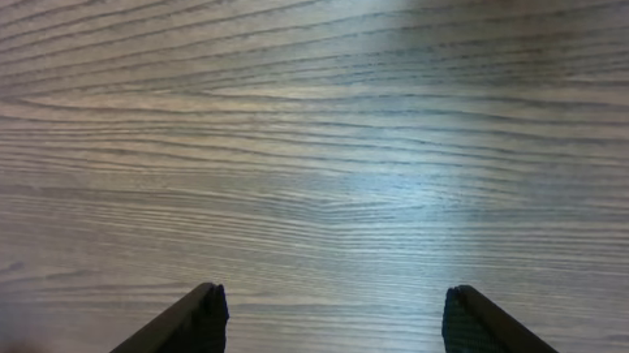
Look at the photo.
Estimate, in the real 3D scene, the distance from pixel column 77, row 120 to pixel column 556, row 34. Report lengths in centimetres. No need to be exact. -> My estimate is 28 cm.
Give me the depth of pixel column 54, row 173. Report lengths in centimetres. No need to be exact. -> Roughly 32 cm from the viewpoint.
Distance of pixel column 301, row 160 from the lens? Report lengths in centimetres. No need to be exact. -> It's 24 cm away.
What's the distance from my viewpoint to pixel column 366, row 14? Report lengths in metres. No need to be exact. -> Its depth is about 0.18 m.
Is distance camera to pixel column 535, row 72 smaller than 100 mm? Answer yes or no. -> no
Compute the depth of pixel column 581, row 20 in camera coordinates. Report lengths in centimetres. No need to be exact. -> About 16 cm from the camera.
